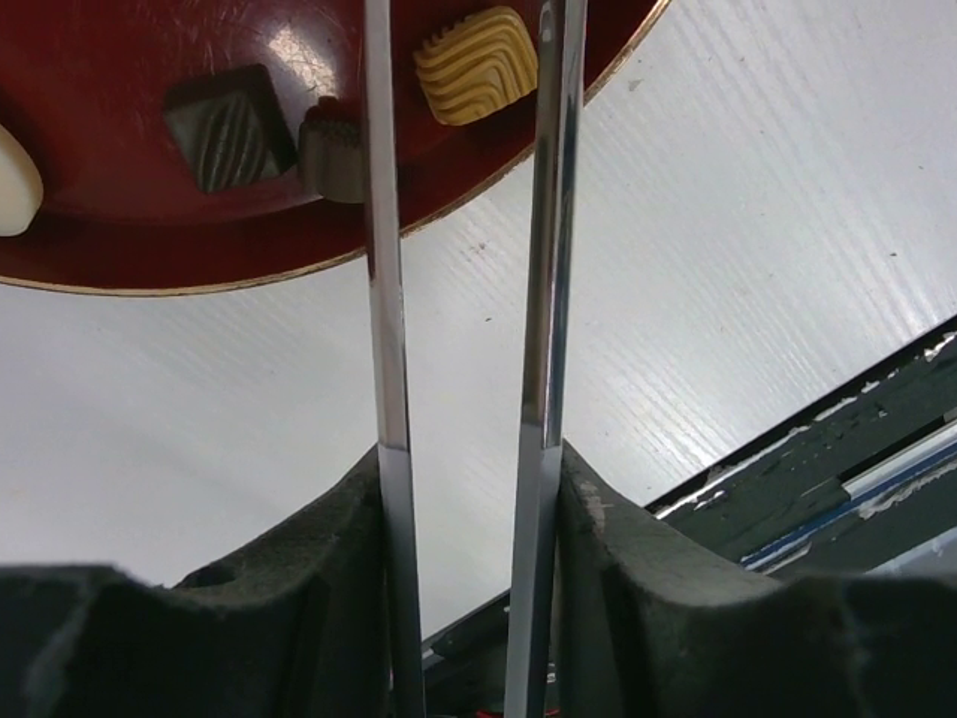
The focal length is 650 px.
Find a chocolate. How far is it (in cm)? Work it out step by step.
Pixel: (222, 112)
Edge pixels: (210, 76), (246, 184)
Size in pixels = √((246 − 210)² + (184 − 76)²) = 114 px
True size ≈ 2.7 cm
Depth = focal length × true size ÷ size in pixels = 650 × 2.7 ÷ 114 = 15.4 cm
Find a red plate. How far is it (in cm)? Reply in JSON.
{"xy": [68, 66], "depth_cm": 16.2}
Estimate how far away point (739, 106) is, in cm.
18.6
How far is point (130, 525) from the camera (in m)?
0.263
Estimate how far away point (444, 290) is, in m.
0.213
